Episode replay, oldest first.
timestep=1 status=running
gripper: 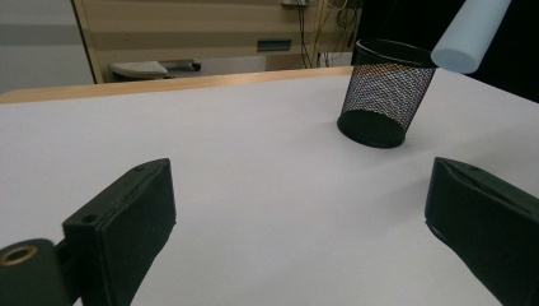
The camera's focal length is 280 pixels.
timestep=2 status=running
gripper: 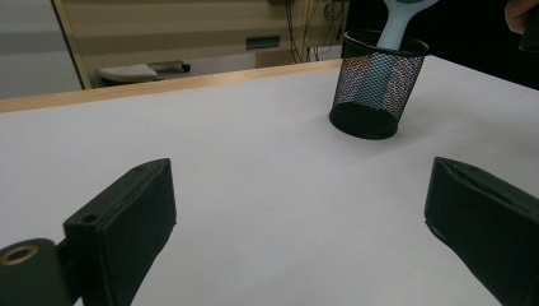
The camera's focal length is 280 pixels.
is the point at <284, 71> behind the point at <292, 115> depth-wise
Yes.
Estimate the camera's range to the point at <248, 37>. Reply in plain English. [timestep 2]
Estimated at 148 centimetres.
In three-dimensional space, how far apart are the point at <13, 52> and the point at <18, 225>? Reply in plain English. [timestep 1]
It's about 123 centimetres.
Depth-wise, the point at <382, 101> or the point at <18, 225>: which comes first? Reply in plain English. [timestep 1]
The point at <18, 225> is closest.
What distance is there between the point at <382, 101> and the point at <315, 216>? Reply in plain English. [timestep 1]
I get 15 centimetres.
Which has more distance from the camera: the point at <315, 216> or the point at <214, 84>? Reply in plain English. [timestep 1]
That's the point at <214, 84>.
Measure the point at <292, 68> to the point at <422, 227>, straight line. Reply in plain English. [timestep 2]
About 41 centimetres apart.
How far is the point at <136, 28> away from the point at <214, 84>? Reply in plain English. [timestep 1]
~100 centimetres
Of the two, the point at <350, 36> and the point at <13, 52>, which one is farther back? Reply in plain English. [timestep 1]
The point at <350, 36>, I'd say.
